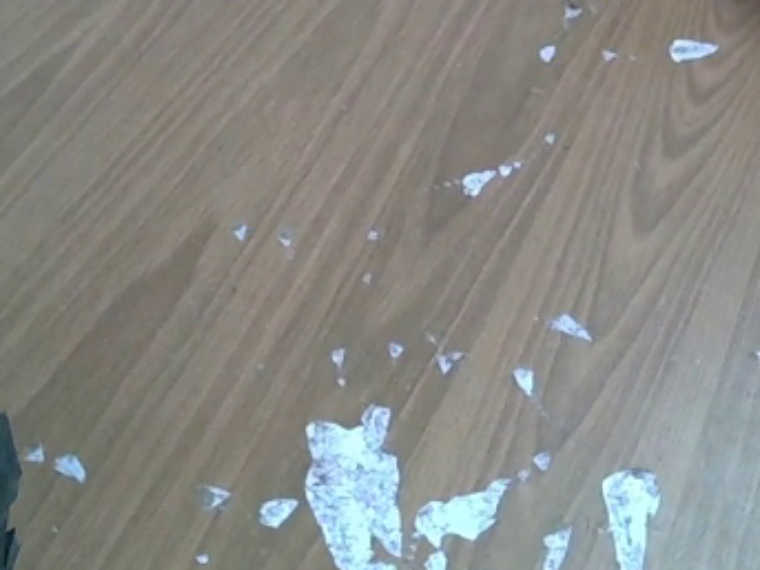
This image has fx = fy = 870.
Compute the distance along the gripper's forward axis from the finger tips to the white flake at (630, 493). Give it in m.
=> 0.123 meters.
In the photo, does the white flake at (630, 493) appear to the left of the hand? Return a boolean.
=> False
